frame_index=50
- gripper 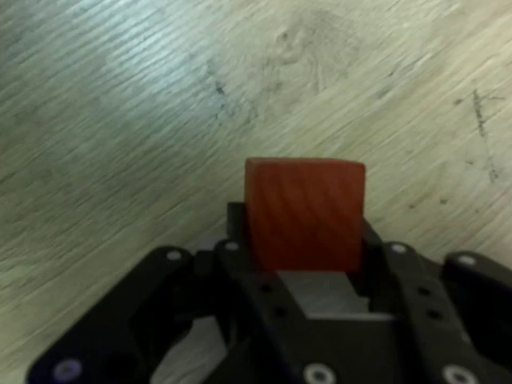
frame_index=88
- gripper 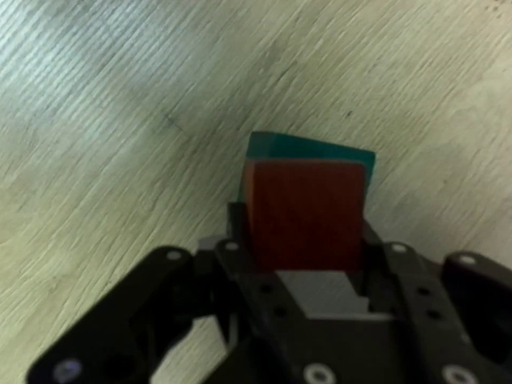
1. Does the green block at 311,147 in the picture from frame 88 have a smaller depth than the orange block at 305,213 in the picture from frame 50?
No.
